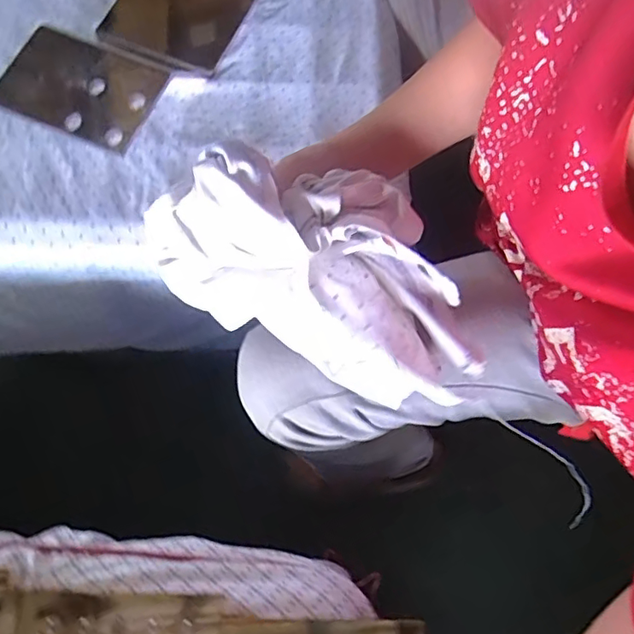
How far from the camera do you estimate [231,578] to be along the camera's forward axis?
424mm

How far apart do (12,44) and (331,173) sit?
18.69 inches

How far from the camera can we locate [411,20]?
631mm

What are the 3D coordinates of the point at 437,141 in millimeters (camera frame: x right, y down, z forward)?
(97, -140, 429)

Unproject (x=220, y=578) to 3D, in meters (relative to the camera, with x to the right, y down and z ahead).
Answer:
(-0.076, 0.206, 0.423)

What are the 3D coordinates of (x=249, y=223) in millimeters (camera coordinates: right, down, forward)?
(-45, -62, 357)

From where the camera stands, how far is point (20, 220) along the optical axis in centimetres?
52.6

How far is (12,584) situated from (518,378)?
0.442 meters

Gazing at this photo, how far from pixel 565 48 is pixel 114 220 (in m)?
0.422

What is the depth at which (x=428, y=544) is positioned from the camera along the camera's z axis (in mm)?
800

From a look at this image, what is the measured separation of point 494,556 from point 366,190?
24.91 inches

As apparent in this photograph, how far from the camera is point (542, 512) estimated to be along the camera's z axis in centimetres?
79.3

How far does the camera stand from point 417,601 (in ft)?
2.481

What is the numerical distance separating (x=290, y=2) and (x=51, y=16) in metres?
0.279

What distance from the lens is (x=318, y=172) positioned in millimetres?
387

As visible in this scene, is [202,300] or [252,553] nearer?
[202,300]

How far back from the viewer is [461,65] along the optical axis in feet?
1.326

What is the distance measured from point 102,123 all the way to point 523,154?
0.402 meters

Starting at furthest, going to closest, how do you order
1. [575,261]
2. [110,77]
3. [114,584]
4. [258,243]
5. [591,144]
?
1. [110,77]
2. [114,584]
3. [258,243]
4. [575,261]
5. [591,144]

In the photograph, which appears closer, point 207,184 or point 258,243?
point 207,184

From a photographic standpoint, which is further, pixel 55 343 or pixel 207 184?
pixel 55 343

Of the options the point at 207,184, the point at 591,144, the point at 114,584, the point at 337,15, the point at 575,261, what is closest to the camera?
the point at 591,144

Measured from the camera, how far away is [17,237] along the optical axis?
528 millimetres
